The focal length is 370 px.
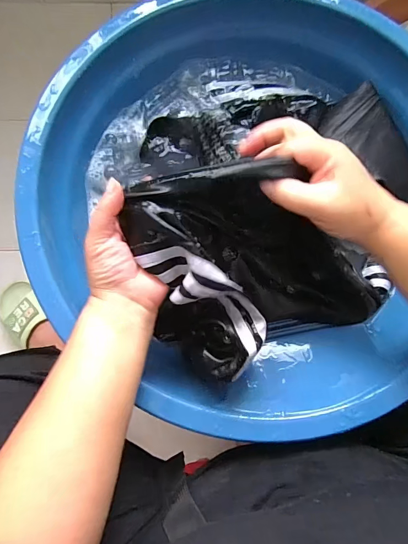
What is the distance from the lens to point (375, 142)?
1.351ft

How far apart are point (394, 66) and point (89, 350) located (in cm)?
45.5

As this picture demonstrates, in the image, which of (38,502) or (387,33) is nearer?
(38,502)

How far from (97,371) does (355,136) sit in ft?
1.189

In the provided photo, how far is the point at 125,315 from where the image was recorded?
0.297m

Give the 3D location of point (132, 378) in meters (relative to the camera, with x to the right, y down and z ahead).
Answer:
(-0.058, 0.087, 0.298)

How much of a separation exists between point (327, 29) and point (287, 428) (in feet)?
1.524

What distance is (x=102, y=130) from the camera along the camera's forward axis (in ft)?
1.500

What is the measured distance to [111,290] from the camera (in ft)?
0.979

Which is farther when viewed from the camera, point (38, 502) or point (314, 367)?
point (314, 367)

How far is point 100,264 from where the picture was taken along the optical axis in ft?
0.968

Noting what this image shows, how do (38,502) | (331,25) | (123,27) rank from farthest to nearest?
(331,25) > (123,27) > (38,502)

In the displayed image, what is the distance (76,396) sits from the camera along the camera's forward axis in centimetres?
26.8

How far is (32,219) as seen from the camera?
366 mm

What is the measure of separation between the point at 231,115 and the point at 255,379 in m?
0.321

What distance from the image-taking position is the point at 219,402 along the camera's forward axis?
0.345 metres

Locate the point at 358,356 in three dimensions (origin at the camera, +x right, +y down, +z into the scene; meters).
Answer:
(0.154, 0.084, 0.366)

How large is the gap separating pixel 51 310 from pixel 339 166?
0.928 feet

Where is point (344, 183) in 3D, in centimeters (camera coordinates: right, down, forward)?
(10.7, -6.7, 27.9)

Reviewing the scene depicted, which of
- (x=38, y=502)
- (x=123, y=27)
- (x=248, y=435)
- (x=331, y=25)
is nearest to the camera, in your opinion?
(x=38, y=502)

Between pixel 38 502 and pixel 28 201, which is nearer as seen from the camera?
pixel 38 502

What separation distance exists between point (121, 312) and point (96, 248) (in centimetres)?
5.5

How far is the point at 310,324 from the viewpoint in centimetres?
38.9
